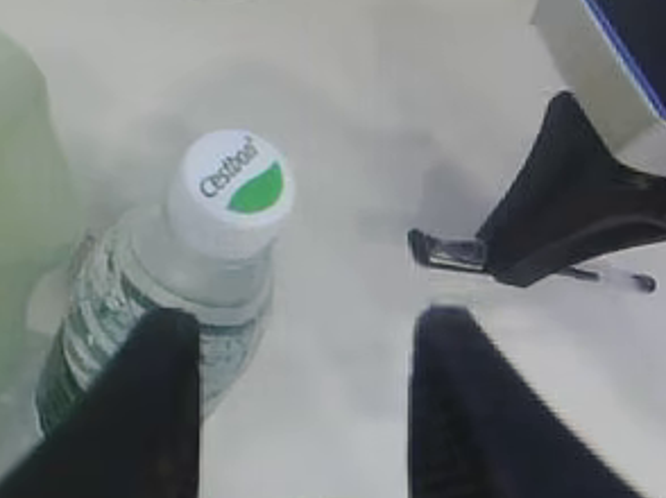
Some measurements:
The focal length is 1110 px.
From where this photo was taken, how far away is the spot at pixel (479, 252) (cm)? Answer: 52.0 centimetres
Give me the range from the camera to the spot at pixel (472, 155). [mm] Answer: 567 millimetres
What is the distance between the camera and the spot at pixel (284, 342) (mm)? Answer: 475 millimetres
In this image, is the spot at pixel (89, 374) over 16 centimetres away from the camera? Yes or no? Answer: Yes
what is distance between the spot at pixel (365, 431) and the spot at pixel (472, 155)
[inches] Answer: 6.5 inches
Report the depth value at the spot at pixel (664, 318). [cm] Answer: 55.6 centimetres
